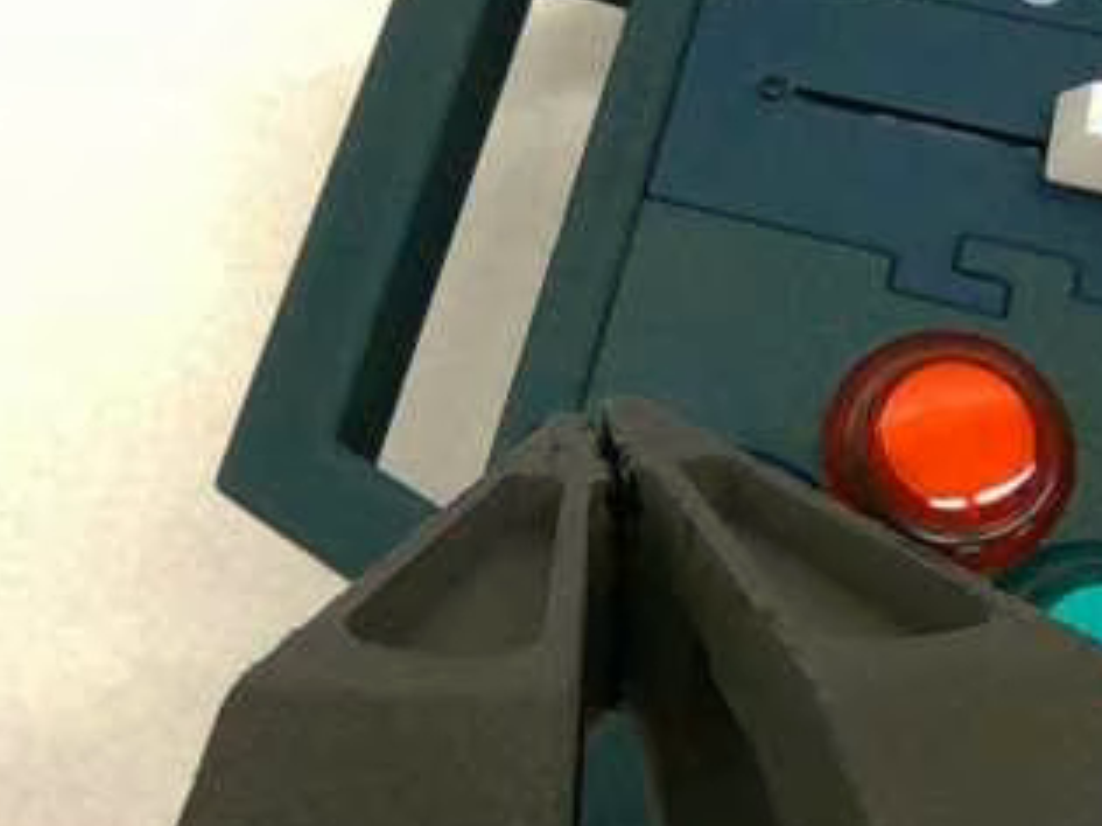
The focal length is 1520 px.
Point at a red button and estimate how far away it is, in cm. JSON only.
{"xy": [942, 421], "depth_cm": 19.8}
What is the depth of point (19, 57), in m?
0.353
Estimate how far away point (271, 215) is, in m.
0.328
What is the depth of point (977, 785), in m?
0.074
